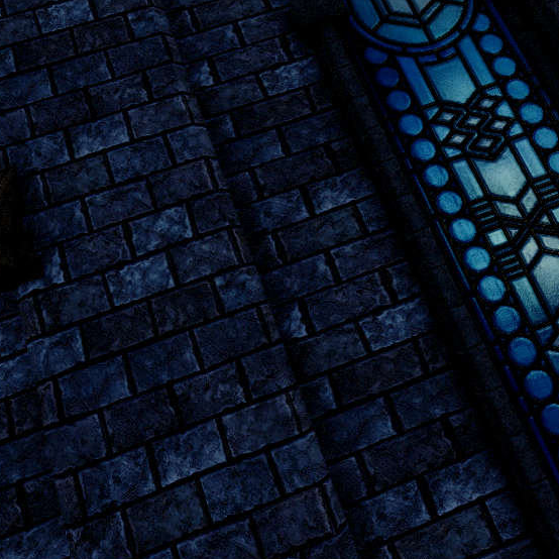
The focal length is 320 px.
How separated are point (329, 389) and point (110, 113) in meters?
1.70

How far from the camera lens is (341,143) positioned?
1.77 meters

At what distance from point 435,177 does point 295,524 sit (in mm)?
1768

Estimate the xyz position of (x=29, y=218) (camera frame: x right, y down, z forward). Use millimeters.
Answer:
(-1126, -275, 1506)

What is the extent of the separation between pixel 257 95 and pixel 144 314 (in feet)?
4.44

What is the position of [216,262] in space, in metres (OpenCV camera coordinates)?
(-0.28, -0.07, 1.44)

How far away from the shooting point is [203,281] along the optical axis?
1.42 meters

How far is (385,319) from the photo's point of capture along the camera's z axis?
1572mm

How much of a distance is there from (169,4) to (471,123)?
193 centimetres

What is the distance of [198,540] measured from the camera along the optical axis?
122 cm

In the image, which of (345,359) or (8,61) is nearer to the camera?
(345,359)

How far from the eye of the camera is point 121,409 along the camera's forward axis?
1.33m

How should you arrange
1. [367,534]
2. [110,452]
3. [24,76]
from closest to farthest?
1. [110,452]
2. [367,534]
3. [24,76]

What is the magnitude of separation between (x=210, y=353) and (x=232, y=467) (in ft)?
1.47

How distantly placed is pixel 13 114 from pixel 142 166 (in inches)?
27.7

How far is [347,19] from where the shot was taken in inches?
71.0

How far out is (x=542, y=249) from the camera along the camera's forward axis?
1.64 m

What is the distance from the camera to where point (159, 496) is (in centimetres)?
126

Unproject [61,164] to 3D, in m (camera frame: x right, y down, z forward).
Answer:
(-1.02, -0.53, 1.56)

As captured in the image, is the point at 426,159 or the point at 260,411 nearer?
the point at 260,411

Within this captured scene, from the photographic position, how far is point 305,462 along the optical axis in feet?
4.14

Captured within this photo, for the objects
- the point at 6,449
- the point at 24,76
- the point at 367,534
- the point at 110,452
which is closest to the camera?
the point at 110,452

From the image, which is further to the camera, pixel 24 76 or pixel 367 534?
pixel 24 76
